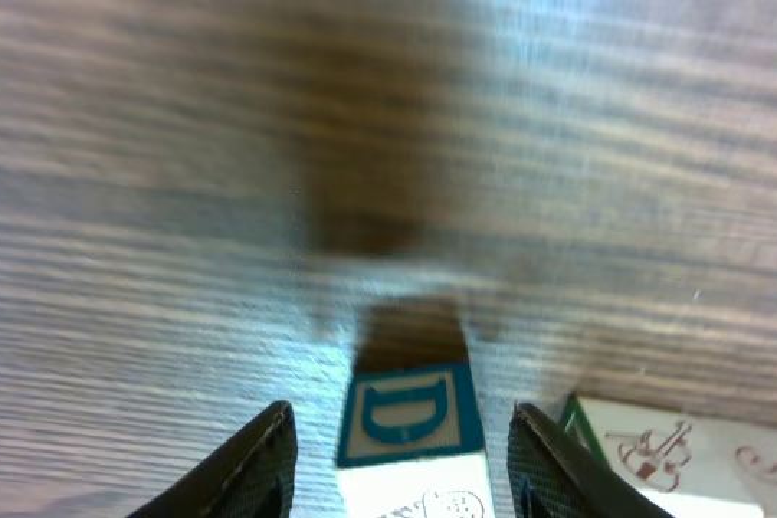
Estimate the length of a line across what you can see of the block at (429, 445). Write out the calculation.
Actual size ≈ 2.9 cm
Opposite edges: (338, 457), (483, 438)
Size in the image = √((483 − 338)² + (457 − 438)²) = 146 px
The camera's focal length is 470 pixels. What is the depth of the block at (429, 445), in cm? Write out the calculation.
Depth = focal length × actual size / size in the image = 470 × 2.9 / 146 = 9.3 cm
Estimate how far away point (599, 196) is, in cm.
9.8
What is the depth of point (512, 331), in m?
0.110
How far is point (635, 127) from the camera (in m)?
0.092
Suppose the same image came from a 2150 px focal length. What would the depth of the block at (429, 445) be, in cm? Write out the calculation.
Depth = focal length × actual size / size in the image = 2150 × 2.9 / 146 = 42.7 cm
